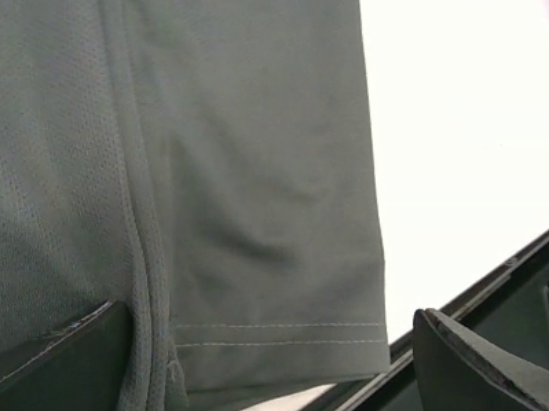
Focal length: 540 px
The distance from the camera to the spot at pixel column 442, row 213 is 25.1 centimeters.
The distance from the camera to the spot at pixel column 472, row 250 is 26.2 centimeters.
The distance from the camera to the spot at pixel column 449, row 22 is 25.9 centimeters.
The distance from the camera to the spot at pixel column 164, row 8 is 16.7 centimeters.
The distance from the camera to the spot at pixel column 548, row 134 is 30.4 centimeters.
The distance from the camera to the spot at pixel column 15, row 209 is 13.8 centimeters.
